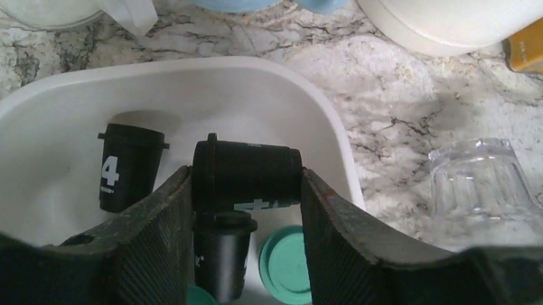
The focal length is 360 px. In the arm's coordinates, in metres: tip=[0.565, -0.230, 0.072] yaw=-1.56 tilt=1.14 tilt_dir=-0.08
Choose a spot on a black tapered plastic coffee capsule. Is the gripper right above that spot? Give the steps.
Black tapered plastic coffee capsule: at (220, 233)
Spot straight below the gripper: (238, 175)
Error right in the picture: about -0.003 m
Error up in the picture: about -0.024 m
Picture right, in the arm's axes = (cos(yaw), sin(yaw)) = (cos(-1.56), sin(-1.56)) = (0.011, -1.000)
Picture up, in the arm's axes = (-sin(yaw), cos(yaw)) = (1.000, 0.011)
Move = error right * picture right + error up * picture up = -0.003 * (0.011, -1.000) + (-0.024) * (1.000, 0.011) = (-0.024, 0.003) m
New position = tip + move = (0.565, -0.230) + (-0.024, 0.003) = (0.541, -0.227) m
Distance to move = sqrt((-0.024)^2 + 0.003^2) = 0.024 m
Lined up (within 0.02 m)? 0.024 >= 0.02, so no
